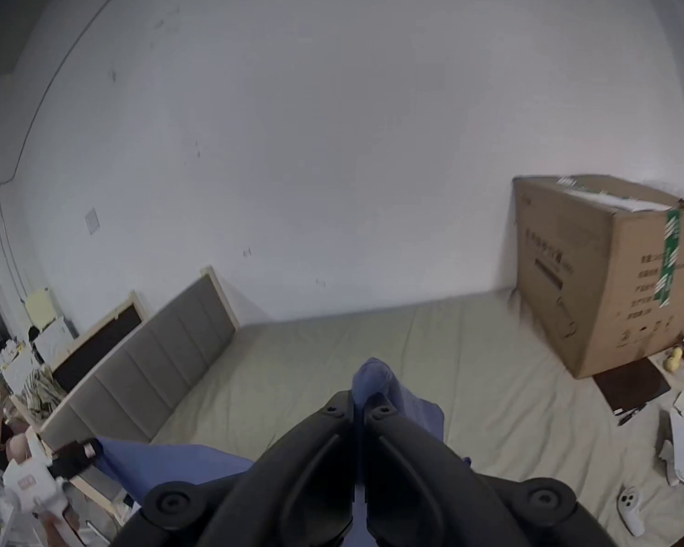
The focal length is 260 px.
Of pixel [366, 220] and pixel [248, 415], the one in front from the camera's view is pixel [248, 415].
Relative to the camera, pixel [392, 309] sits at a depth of 1.184 m.
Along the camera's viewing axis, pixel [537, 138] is 0.776 m out.
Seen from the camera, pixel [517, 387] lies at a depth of 0.595 m.
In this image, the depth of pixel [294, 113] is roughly 0.945 m.
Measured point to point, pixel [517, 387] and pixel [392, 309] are 0.667 m apart.
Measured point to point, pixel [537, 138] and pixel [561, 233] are 0.491 m apart.
